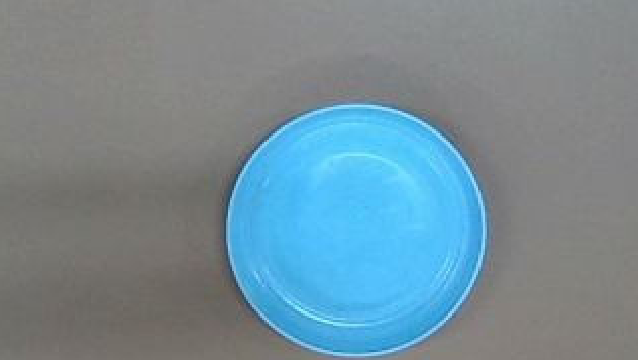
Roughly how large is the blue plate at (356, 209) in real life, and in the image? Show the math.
True span: about 19.7 cm
Edges: (227, 230), (485, 230)
Span in pixels = 485 - 227 = 258 px
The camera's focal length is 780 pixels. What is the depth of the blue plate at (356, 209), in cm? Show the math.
Depth = focal length * true span / span in pixels = 780 * 19.7 / 258 = 59.6 cm
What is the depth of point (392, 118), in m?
0.59
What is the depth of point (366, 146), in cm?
60.2
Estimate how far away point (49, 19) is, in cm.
59.8
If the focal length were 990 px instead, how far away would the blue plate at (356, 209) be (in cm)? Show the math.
Depth = focal length * true span / span in pixels = 990 * 19.7 / 258 = 75.6 cm
